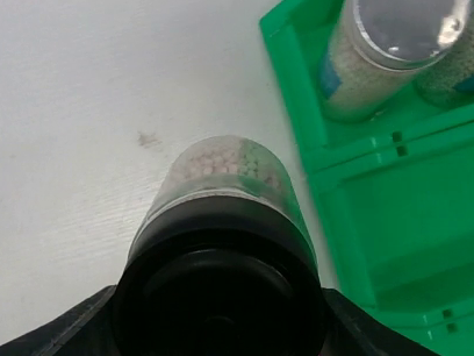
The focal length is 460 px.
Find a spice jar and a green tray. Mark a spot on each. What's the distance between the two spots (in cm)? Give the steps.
Spice jar: pixel (408, 7), depth: about 21.4 cm
Green tray: pixel (461, 220), depth: about 37.1 cm
Difference across the image: about 13.8 cm
Depth difference = 37.1 - 21.4 = 15.7 cm
Distance = sqrt(difference across the image^2 + depth difference^2) = sqrt(13.8^2 + 15.7^2) = 20.9 cm
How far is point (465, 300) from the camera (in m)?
0.30
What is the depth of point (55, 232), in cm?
37.4
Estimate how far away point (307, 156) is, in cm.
33.5
